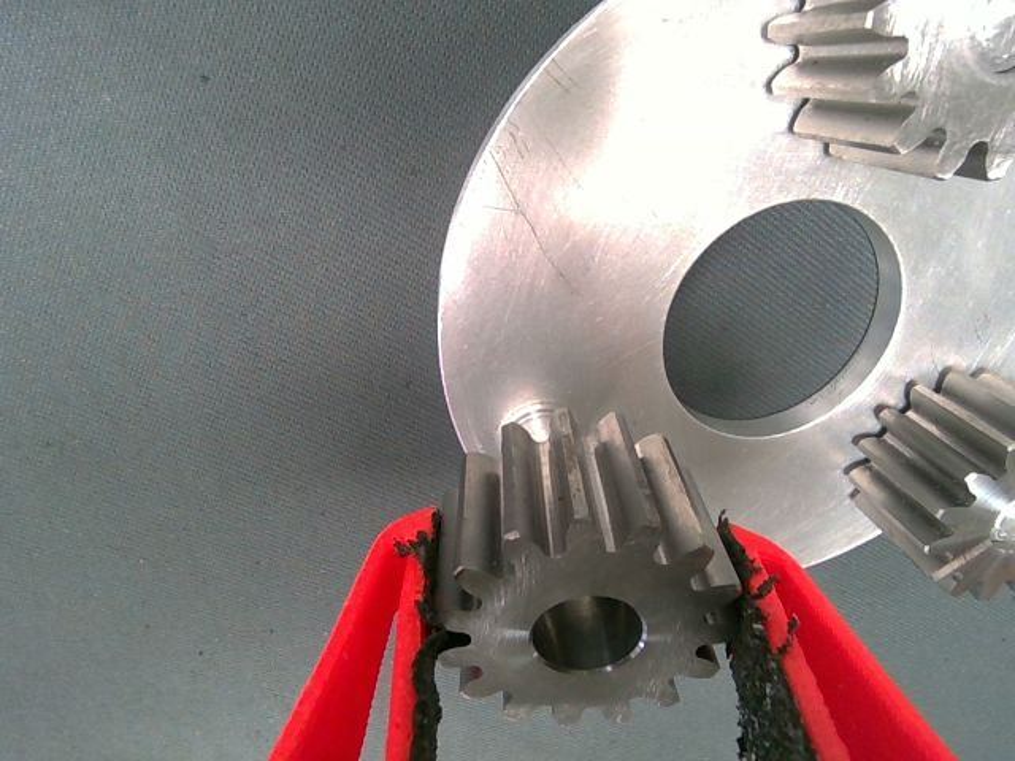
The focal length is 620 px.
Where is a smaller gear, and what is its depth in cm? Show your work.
Position in the image: (936, 487)
Edges: (932, 392), (932, 577)
Size in the image = 577 − 392 = 185 px
Real size ≈ 3.9 cm
Distance = focal length × real size / size in the image = 620 × 3.9 / 185 = 13.1 cm
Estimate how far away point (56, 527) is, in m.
0.133
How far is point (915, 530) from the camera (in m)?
0.128
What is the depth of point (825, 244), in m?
0.127
